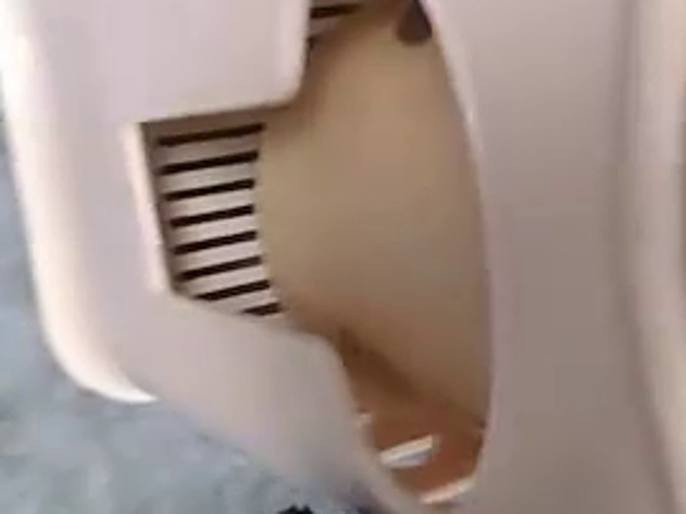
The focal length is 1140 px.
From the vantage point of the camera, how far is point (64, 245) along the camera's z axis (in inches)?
7.76

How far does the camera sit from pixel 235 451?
0.221 meters

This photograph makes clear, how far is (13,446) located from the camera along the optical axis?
201 millimetres

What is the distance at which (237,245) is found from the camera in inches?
6.35

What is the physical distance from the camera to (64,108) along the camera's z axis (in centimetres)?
18.1
